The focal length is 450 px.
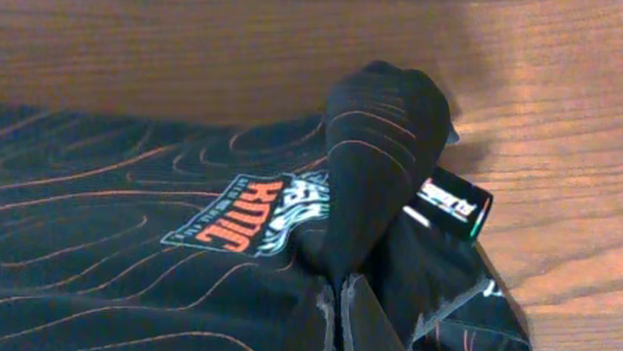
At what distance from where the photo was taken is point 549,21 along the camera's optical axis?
0.807 ft

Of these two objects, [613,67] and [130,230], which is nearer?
[613,67]

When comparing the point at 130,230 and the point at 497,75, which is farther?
the point at 130,230

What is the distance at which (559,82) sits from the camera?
0.251 metres

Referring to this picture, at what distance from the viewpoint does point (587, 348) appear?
0.912 ft

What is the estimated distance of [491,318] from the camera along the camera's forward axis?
27.6 cm

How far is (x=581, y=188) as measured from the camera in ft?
0.855

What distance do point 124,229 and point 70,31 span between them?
0.429ft

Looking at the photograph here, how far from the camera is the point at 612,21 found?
9.48 inches

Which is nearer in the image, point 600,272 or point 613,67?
point 613,67

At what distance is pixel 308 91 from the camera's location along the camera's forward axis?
0.899 feet

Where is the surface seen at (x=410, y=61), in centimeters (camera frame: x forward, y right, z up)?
(26.2, 5.9, 6.7)

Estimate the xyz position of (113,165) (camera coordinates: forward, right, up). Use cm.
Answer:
(29.6, -12.7, 0.7)

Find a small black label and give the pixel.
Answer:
[454,205]

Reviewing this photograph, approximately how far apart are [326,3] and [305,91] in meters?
0.054

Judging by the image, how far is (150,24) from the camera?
0.281m

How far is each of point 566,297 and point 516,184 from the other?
0.078 m
